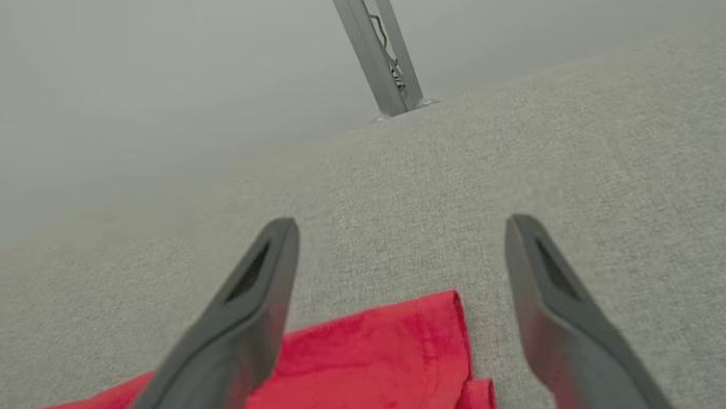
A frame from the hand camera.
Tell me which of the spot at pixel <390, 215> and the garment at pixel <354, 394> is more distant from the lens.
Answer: the spot at pixel <390, 215>
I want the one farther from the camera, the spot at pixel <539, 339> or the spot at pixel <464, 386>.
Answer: the spot at pixel <464, 386>
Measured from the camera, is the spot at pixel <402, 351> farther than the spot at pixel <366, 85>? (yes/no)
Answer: no
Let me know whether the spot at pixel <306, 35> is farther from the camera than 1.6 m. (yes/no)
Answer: no
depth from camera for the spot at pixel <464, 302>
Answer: about 0.227 m
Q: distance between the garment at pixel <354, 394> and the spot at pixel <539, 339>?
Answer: about 0.130 m
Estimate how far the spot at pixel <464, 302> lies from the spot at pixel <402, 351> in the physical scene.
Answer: about 0.037 m
